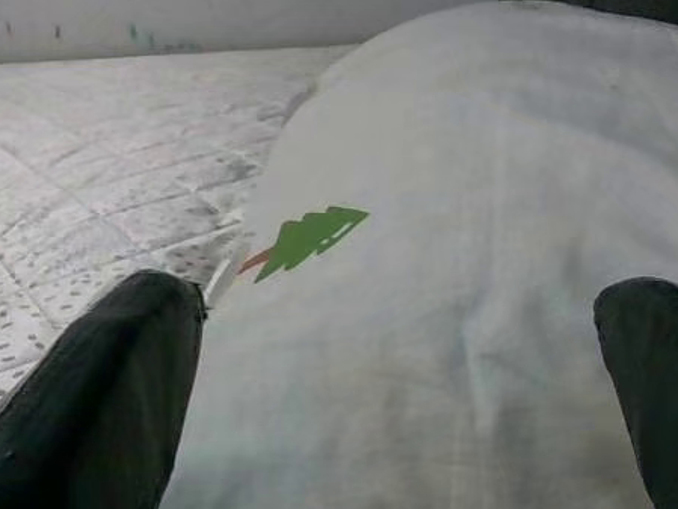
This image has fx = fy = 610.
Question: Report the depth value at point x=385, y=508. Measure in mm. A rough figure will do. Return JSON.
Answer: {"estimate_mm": 166}

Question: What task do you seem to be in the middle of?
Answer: I seem to be reaching down with open jaws to grip or handle a white pillow on a bed.

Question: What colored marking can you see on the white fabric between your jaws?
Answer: There is a green tree shape with a brown trunk, lying at a slant.

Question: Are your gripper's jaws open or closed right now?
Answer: Wide open

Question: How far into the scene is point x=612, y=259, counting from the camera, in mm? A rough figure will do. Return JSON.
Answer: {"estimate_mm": 176}

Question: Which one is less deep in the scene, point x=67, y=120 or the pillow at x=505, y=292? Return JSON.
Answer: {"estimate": "pillow at x=505, y=292"}

